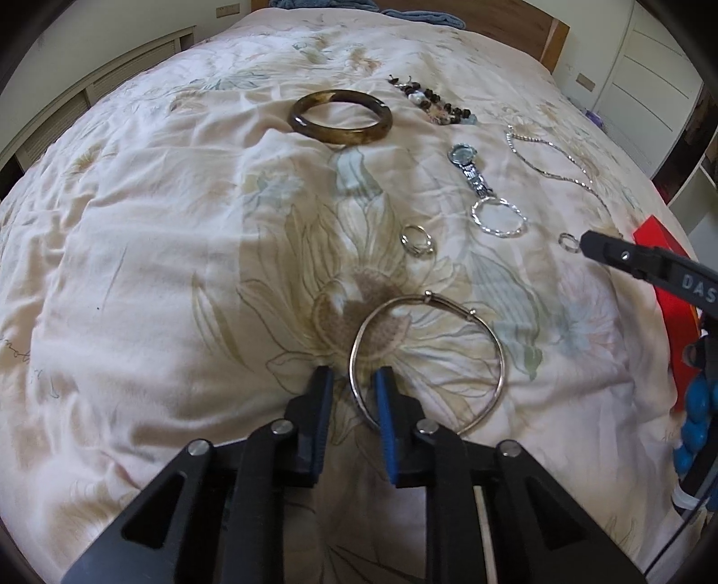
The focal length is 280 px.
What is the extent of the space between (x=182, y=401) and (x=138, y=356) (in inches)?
0.97

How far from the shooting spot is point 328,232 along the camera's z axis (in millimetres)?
123

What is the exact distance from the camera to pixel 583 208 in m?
0.18

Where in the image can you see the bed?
(135, 270)

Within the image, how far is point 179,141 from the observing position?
0.14 meters

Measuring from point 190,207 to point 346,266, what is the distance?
0.275 feet

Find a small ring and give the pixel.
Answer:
[418,241]

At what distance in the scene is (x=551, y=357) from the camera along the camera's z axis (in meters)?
0.11

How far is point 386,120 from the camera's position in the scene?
171mm

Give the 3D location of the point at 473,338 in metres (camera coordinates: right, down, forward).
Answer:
(0.052, 0.016, 0.113)

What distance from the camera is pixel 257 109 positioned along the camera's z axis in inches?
6.14

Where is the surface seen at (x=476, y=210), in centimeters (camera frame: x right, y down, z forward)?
(7.8, -6.0, 15.9)

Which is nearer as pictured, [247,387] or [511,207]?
[247,387]

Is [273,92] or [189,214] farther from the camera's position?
[273,92]

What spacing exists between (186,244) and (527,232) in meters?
0.19

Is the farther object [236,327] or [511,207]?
[511,207]

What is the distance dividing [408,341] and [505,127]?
0.963ft

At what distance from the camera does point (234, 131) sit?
0.482 feet

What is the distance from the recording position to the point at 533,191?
0.599 ft
